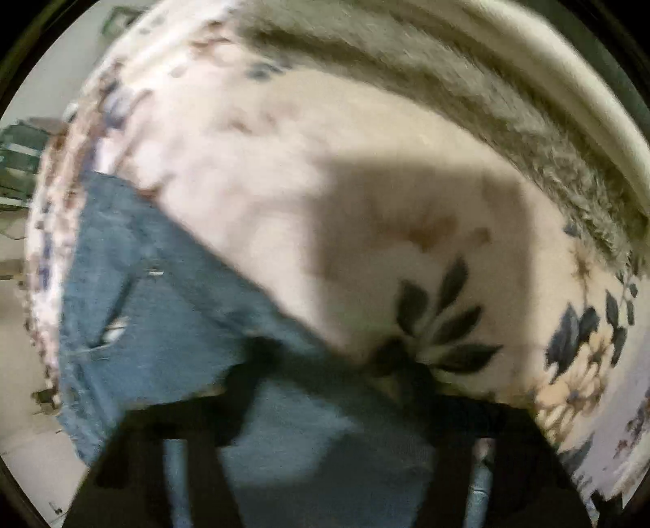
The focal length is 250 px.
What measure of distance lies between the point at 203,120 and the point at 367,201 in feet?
0.434

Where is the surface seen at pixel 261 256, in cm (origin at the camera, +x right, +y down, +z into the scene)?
(-3.7, -0.9, 13.5)

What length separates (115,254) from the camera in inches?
5.04

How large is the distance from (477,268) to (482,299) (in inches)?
0.67

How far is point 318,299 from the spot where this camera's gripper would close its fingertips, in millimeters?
21

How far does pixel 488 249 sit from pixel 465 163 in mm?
50

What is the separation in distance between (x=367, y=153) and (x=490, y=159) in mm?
74

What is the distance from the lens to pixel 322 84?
0.405ft

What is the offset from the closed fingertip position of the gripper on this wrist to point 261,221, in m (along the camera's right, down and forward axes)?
(-0.037, -0.063, 0.003)

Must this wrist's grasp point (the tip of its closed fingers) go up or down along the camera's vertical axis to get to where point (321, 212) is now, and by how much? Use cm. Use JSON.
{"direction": "up", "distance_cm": 6.6}

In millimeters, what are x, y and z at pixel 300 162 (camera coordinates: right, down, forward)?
(-15, -61, 129)

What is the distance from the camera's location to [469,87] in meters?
0.086

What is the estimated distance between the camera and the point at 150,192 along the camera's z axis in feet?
0.484

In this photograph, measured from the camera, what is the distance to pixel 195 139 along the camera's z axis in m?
0.140

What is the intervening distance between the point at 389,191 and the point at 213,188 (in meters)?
0.106

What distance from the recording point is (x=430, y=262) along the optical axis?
0.396ft

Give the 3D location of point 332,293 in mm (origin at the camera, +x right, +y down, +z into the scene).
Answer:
(3, 11, 130)

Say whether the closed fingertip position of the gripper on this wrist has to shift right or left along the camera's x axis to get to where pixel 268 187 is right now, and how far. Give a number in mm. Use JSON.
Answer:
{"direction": "left", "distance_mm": 34}

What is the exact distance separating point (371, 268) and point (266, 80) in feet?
0.472

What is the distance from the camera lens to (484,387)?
0.382ft

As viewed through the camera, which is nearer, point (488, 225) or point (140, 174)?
point (488, 225)

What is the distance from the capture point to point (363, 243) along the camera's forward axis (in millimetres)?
126

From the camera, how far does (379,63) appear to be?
106 millimetres

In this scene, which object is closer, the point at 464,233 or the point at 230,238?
the point at 464,233

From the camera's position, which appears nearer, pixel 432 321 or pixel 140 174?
pixel 432 321
